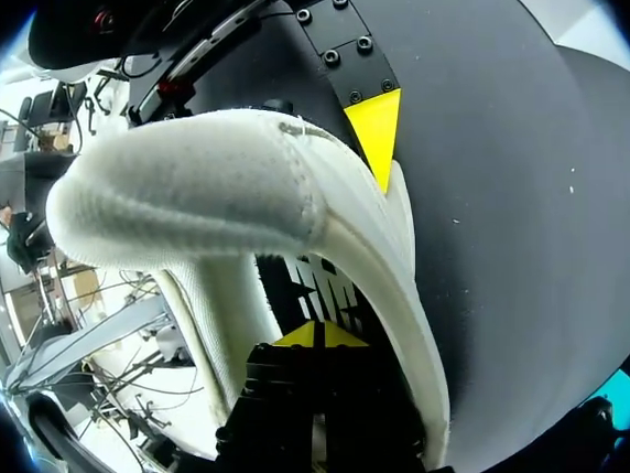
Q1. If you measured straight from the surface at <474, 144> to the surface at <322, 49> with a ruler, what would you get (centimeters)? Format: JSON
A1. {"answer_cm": 9.2}

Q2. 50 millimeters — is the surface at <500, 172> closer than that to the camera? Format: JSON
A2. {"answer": false}

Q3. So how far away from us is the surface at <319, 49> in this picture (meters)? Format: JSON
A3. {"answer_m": 0.063}

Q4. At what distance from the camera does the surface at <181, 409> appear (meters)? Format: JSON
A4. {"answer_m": 1.453}

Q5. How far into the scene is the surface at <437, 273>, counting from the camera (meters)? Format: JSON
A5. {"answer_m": 0.115}

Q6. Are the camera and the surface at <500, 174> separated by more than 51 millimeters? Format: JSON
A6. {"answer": true}

